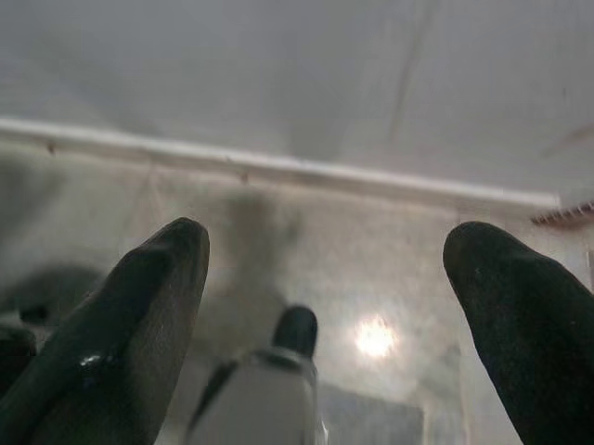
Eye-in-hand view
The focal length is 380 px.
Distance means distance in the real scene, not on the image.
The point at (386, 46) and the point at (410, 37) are 19 mm apart.
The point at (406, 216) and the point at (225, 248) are 321 mm apart.
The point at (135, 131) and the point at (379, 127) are 350 mm apart.
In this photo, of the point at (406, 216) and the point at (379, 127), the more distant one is the point at (406, 216).
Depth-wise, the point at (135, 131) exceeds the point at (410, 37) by 270 mm.
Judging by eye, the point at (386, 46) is 284 mm from the camera.
